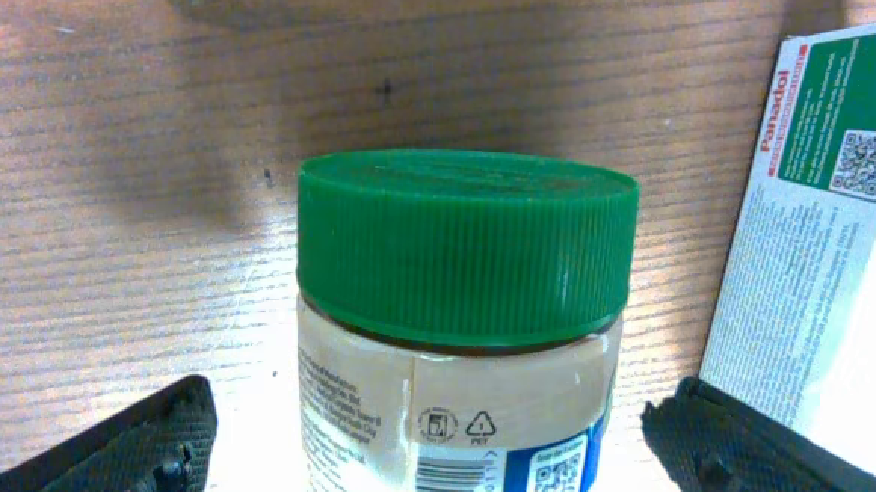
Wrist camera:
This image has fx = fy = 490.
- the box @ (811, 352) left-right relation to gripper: Right
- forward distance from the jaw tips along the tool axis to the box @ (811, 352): 1.9 centimeters
